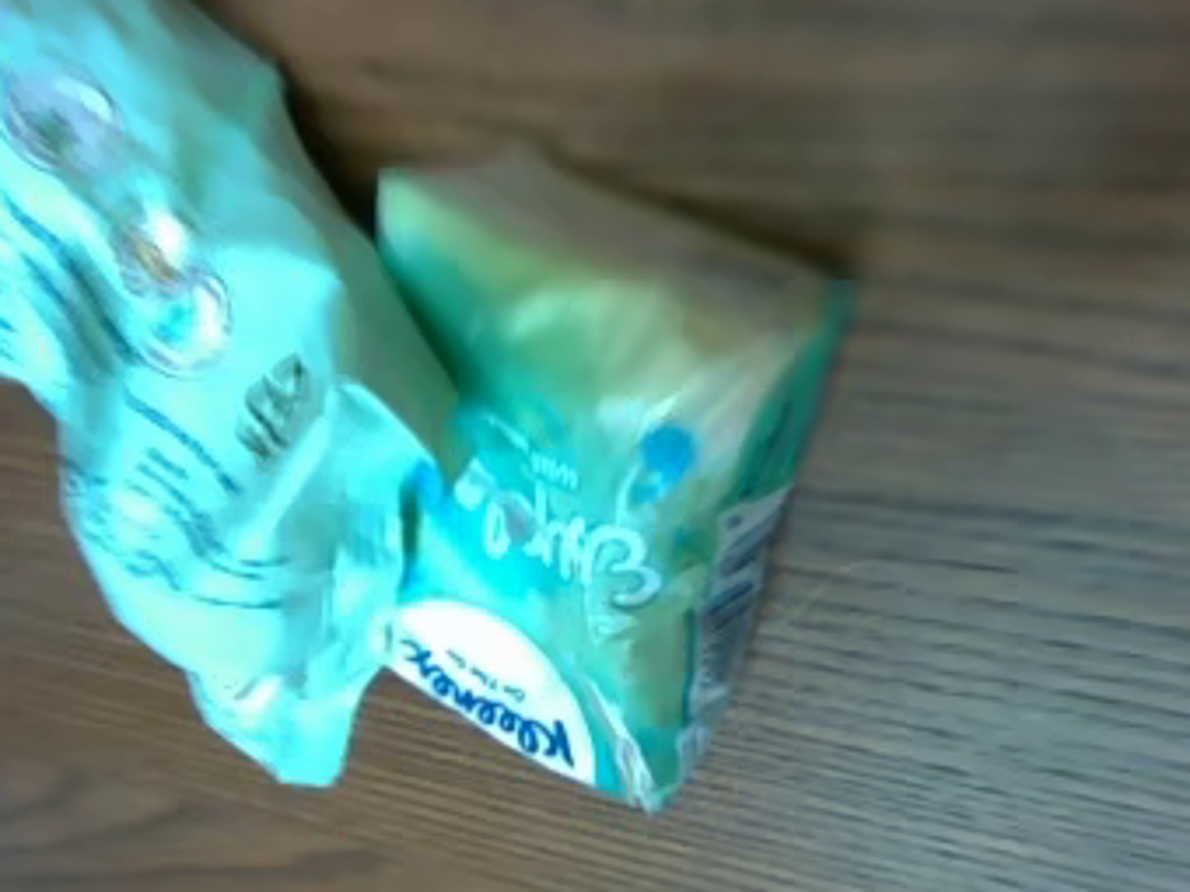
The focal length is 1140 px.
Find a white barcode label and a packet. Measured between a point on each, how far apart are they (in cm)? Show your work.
White barcode label: at (747, 522), depth ≈ 13.9 cm
Packet: at (631, 334), depth ≈ 12.2 cm
Difference in the image plane ≈ 2.4 cm
Depth difference = 13.9 - 12.2 = 1.7 cm
Distance = √(difference in the image plane² + depth difference²) = √(2.4² + 1.7²) = 2.9 cm
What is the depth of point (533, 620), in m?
0.141
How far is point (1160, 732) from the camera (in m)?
0.153
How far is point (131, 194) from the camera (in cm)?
13.5
